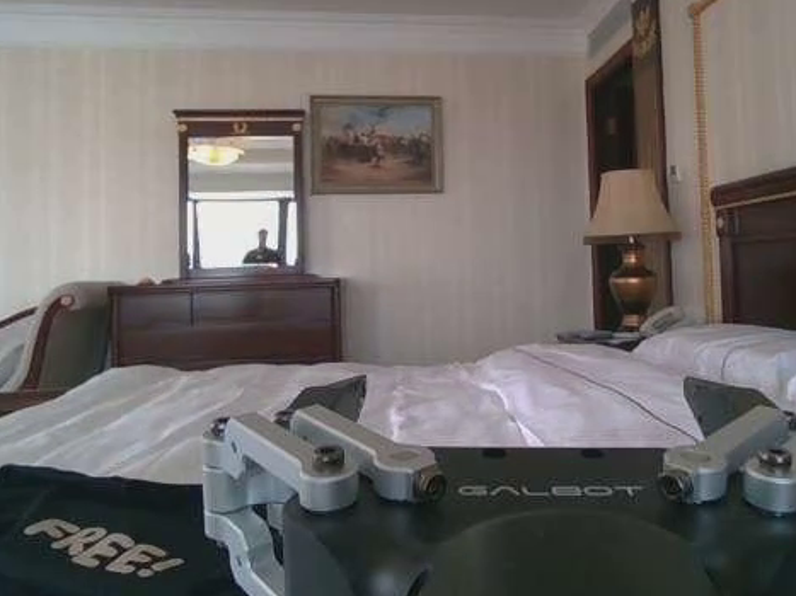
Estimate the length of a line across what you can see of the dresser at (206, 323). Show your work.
Real size ≈ 111.9 cm
Edges: (111, 328), (339, 317)
Size in pixels = √((339 − 111)² + (328 − 317)²) = 228 px
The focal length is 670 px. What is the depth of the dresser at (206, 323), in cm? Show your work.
Distance = focal length × real size / size in pixels = 670 × 111.9 / 228 = 328.8 cm
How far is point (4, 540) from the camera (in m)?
0.687
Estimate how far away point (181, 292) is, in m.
3.376
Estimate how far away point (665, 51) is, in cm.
309.9
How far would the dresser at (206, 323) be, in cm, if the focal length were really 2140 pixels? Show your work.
Distance = focal length × real size / size in pixels = 2140 × 111.9 / 228 = 1050.3 cm
